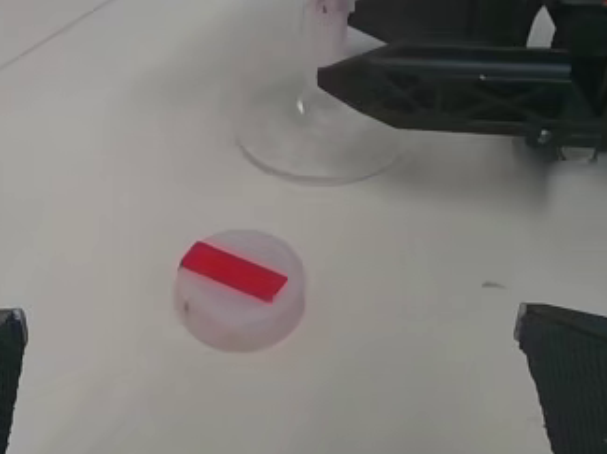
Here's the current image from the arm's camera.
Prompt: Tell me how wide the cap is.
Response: It measures about 37 mm.

